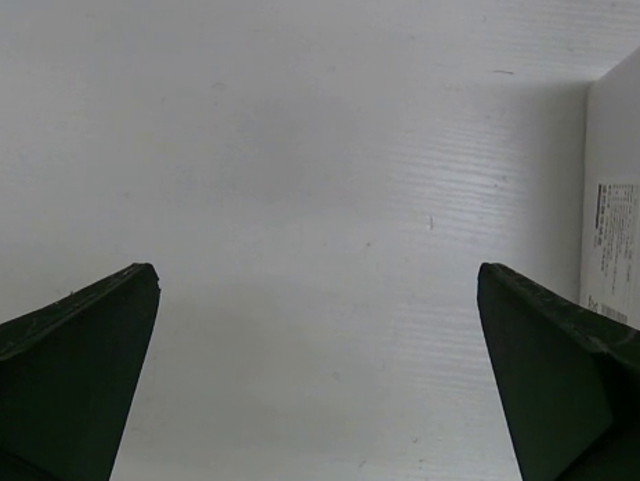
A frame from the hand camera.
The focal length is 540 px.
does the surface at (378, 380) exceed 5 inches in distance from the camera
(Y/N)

Y.

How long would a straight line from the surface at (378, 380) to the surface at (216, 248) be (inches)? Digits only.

4.2

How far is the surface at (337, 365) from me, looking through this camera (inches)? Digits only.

11.0

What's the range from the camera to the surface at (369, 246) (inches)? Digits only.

11.0

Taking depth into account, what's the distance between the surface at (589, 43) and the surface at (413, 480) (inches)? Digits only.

9.5

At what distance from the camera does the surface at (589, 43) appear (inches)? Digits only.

10.7

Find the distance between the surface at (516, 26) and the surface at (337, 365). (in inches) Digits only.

7.8

